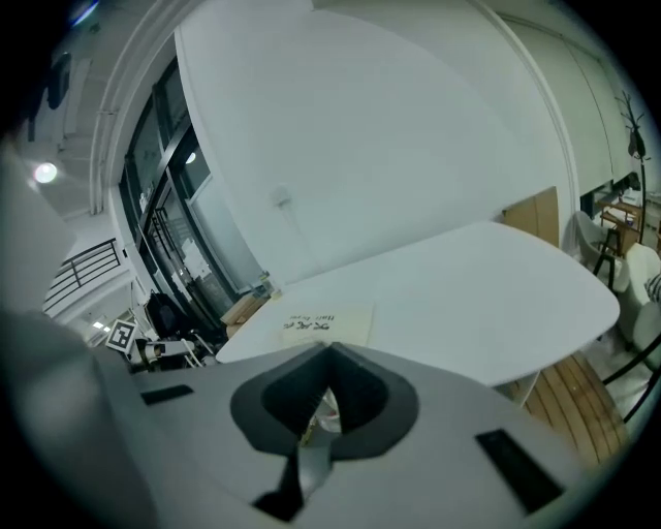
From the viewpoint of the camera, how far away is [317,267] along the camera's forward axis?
0.931 meters

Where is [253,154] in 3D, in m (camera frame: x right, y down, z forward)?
(-0.457, -0.638, 0.731)

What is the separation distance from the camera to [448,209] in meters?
0.644

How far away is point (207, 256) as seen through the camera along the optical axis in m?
1.545

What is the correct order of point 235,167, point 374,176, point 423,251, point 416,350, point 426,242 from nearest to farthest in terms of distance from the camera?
point 416,350 < point 423,251 < point 426,242 < point 374,176 < point 235,167

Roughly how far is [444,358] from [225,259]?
2.010 meters

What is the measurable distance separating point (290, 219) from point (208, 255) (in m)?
1.438

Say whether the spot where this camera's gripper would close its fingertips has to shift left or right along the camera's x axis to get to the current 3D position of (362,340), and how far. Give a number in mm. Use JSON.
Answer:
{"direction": "right", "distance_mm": 69}

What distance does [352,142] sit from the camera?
0.624 meters

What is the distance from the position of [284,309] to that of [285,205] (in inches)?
22.07

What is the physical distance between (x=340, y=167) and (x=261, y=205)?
1.648 ft

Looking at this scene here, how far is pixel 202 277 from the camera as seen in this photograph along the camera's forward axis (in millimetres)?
1825

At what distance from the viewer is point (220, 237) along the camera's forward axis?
58.30 inches

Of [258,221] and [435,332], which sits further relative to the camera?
[258,221]

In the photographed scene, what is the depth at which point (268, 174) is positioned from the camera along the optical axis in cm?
76.6

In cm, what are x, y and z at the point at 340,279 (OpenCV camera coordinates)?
(3.5, 6.6, 69.1)

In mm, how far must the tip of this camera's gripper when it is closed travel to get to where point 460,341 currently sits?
245

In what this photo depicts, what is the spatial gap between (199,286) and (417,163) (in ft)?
9.504

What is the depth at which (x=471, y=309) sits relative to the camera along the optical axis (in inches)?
9.16

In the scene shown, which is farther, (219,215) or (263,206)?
(219,215)

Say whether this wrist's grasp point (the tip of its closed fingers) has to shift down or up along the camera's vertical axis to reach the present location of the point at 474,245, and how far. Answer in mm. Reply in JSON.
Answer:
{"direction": "up", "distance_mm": 115}

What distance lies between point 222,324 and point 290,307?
7.887 ft

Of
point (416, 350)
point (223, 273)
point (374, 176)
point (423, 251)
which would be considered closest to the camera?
point (416, 350)

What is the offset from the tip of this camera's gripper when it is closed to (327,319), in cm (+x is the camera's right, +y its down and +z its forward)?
(-0.6, 10.5, 32.3)

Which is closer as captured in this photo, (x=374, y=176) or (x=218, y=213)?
(x=374, y=176)

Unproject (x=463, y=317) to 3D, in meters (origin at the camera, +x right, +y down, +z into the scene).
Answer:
(0.242, 0.098, 0.230)

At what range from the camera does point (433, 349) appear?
0.698 ft
